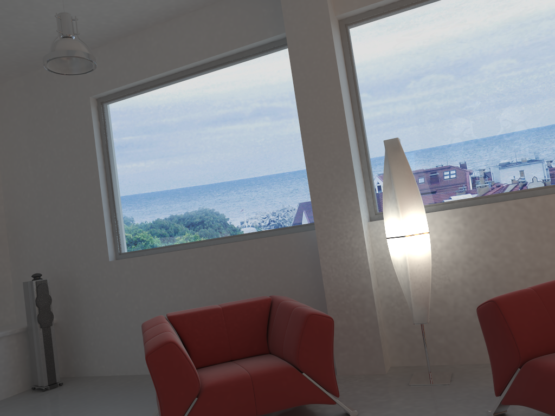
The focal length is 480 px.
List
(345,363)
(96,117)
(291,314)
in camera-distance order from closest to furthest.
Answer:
(291,314)
(345,363)
(96,117)

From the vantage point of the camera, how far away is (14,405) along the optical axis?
174 inches

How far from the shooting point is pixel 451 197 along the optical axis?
3.89 meters

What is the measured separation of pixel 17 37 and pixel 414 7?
3.77m

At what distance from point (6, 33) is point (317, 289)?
383 cm

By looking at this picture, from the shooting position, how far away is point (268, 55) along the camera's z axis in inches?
179

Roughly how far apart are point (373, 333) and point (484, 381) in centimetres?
86

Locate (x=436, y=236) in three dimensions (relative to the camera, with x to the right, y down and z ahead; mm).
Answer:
(1262, 230, 3813)

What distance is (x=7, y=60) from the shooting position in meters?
5.20

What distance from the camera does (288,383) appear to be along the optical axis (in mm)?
2860

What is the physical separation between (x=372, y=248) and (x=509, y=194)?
3.71 feet

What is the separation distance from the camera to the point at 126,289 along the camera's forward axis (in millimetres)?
5020

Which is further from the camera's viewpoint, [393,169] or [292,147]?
[292,147]

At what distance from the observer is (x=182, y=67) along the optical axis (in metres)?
4.80

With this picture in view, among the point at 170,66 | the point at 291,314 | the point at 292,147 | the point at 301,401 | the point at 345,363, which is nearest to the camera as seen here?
the point at 301,401

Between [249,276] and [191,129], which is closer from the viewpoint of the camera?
[249,276]

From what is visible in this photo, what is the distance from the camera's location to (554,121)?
11.9ft

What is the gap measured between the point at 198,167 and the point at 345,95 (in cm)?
167

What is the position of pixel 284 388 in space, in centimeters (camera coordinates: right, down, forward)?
(4, 107, 285)

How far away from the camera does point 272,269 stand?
172 inches

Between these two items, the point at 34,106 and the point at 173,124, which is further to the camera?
the point at 34,106

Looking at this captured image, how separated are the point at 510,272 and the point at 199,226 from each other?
2.82 metres

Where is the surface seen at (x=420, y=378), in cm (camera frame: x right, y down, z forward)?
(105, 125, 351)
